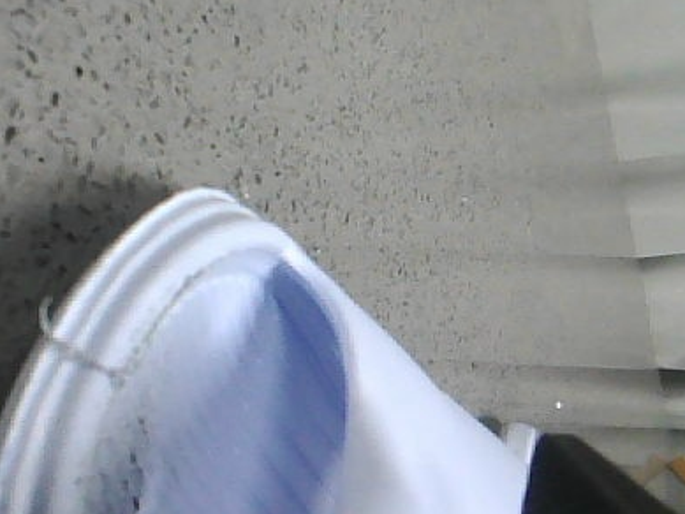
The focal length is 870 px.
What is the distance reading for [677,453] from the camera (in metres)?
1.043

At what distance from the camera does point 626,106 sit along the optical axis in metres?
0.688

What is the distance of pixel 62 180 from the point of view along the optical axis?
144 mm

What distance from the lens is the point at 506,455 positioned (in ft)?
0.698

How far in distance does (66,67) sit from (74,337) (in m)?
0.054

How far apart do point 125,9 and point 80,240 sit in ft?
0.147

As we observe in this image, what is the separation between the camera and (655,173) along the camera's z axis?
75.0cm

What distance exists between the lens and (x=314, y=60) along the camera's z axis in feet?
0.745

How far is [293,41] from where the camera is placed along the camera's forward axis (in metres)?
0.217

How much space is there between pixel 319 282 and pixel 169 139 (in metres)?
0.042

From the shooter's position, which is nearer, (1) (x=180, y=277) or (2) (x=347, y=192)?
(1) (x=180, y=277)

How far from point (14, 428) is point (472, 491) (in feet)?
0.323

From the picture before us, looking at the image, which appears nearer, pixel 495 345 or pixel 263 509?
pixel 263 509

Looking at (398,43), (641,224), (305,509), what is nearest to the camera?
(305,509)

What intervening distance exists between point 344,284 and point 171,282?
0.116 m

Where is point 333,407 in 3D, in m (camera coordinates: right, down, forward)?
(-0.002, 0.027, 0.155)

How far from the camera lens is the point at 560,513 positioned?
0.107m

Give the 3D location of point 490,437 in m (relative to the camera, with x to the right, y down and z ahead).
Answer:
(0.035, 0.043, 0.211)

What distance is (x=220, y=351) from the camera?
15.1cm

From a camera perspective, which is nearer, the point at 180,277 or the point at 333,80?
the point at 180,277

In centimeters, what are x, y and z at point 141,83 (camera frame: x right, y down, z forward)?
(-3.8, -3.3, 16.3)

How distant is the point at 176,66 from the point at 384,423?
0.267 feet

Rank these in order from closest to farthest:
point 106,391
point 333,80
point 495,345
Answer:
1. point 106,391
2. point 333,80
3. point 495,345
